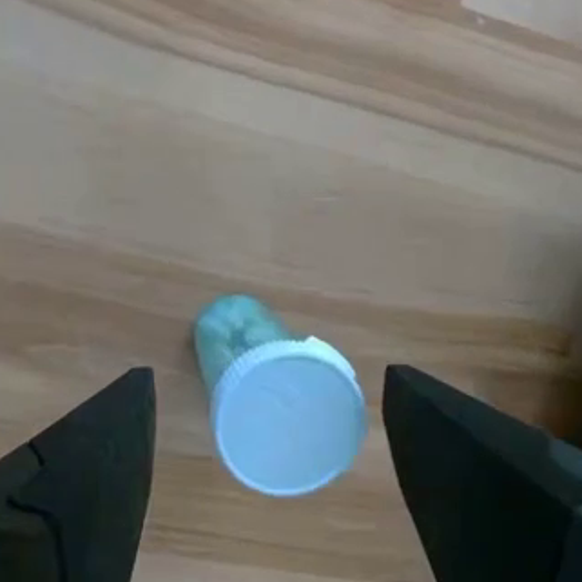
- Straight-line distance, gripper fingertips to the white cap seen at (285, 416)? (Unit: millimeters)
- 11 mm
